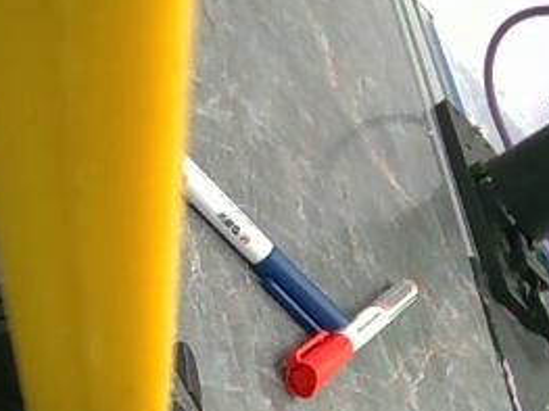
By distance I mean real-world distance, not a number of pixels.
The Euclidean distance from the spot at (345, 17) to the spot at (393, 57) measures 6 cm.
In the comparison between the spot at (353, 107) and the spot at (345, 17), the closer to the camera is the spot at (353, 107).
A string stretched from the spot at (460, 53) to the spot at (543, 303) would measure 37 cm.
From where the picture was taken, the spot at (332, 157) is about 46 cm away.
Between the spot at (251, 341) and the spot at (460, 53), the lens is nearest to the spot at (251, 341).
